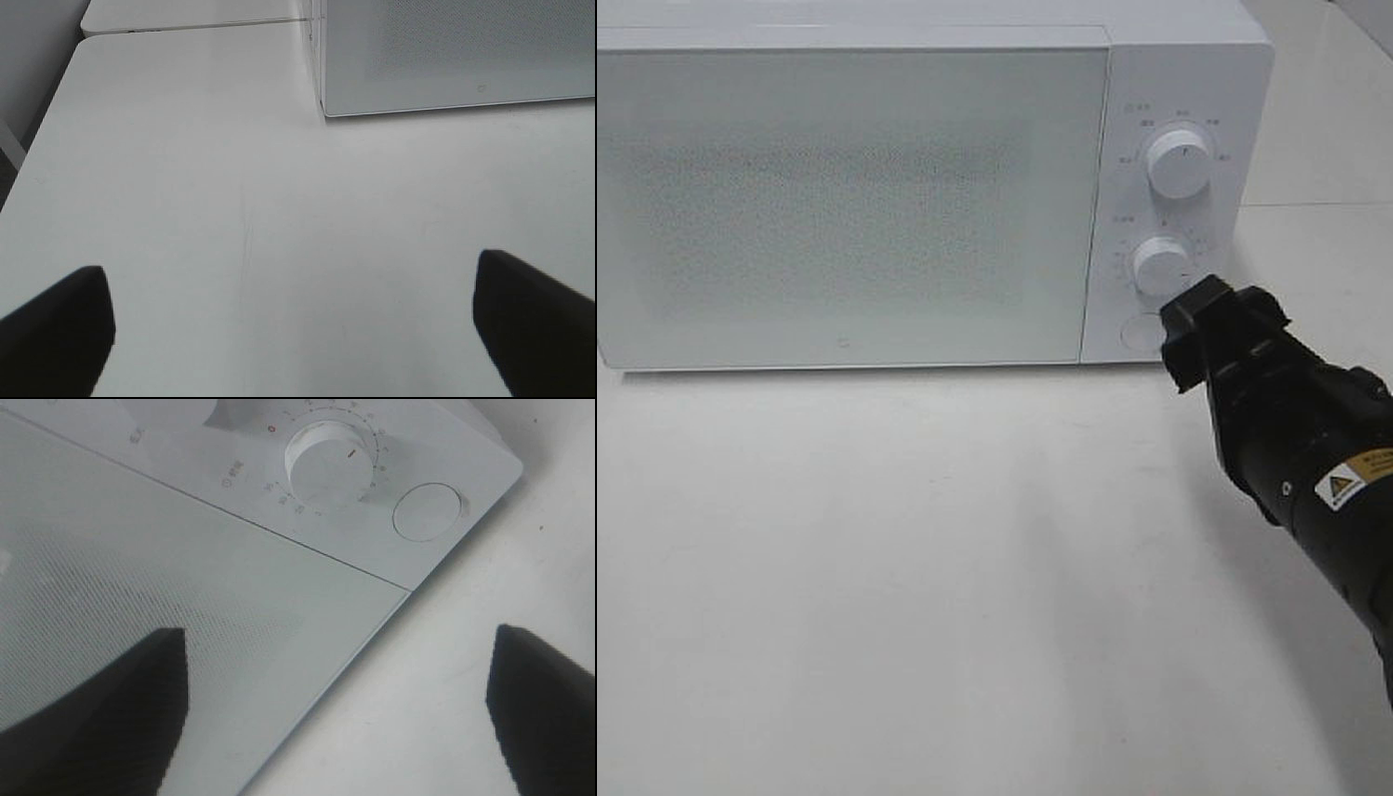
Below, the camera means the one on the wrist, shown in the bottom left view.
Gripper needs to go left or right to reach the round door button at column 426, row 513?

Right.

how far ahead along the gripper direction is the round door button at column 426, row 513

14.7 centimeters.

